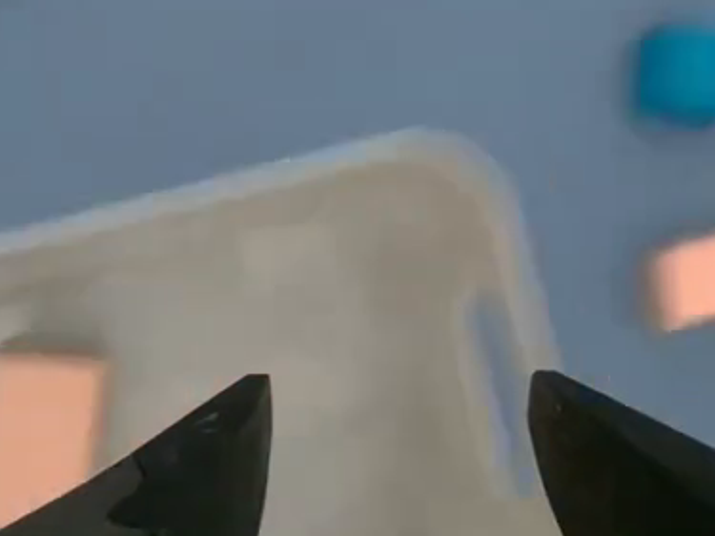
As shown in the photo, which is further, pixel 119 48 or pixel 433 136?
pixel 433 136

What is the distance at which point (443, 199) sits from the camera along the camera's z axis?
0.719 ft

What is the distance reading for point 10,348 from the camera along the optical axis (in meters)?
0.18

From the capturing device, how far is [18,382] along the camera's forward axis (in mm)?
151

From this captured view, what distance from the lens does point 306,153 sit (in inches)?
8.10

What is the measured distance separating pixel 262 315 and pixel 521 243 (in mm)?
100

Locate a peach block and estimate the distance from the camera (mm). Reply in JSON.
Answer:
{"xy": [37, 433], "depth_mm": 152}

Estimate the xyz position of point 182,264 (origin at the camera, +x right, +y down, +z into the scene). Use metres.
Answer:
(-0.055, -0.001, 0.192)

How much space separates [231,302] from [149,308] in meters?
0.03

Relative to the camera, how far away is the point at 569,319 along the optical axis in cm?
23.8

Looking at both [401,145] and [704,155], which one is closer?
[401,145]

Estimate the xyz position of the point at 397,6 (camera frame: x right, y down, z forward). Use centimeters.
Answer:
(1.4, -8.9, 21.5)

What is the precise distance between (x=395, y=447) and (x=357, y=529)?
31mm

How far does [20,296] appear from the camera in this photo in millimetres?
178

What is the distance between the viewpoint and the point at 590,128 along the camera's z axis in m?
0.24

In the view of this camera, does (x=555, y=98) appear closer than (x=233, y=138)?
No

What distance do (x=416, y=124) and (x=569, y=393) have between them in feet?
0.47

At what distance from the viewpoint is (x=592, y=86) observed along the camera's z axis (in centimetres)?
24.0
